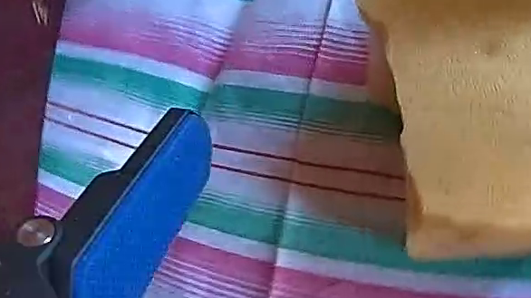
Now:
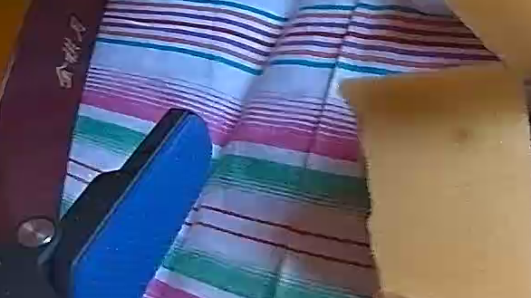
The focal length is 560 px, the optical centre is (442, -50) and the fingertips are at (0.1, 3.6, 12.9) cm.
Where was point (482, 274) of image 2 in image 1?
[523, 192]
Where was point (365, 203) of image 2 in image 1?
[384, 125]
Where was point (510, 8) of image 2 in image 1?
out of view
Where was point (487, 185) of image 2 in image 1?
[520, 97]
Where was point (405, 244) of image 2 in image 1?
[440, 162]
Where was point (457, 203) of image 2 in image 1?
[489, 117]
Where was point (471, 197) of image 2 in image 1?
[504, 110]
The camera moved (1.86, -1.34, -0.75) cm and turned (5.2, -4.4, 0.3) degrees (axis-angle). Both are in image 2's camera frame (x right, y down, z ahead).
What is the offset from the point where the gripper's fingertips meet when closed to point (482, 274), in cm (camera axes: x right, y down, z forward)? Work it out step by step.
In image 1: (523, 192)
Lens distortion: large, but it mostly cancels out here
With the camera's turn undone = (523, 192) rotated by (-5.2, 4.4, -0.3) degrees = (574, 259)
Disparity in x = 574 - 482 = 92 px
Pixels from centre = 574 - 442 = 132 px
Depth = (focal length * move right - pixels from centre * move ahead) / disparity = (560 * 1.86 - 132 * (-0.75)) / 92 = (1041.6 - (-99)) / 92 = 1140.6 / 92 = 12.4 cm
Right of the camera: about 1.0 cm
Down from the camera: about 8.2 cm
From the fingertips = (right, down, depth) - fingertips = (1.0, 8.2, 12.4) - (0.1, 3.6, 12.9) = (0.9, 4.6, -0.5) cm
Between the fingers? no
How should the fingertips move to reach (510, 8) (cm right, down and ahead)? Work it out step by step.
In image 1: out of view, so can't triangulate
Estimated depth: about 15.5 cm
Right of the camera = (x - centre x) * depth / focal length = (510 - 442) * 15.5 / 560 = 1.9 cm
Down from the camera = (y - centre y) * depth / focal length = (8 - (-50)) * 15.5 / 560 = 1.6 cm
From the fingertips = (right, down, depth) - fingertips = (1.9, 1.6, 15.5) - (0.1, 3.6, 12.9) = (1.8, -2.0, 2.6) cm
Between the fingers? no
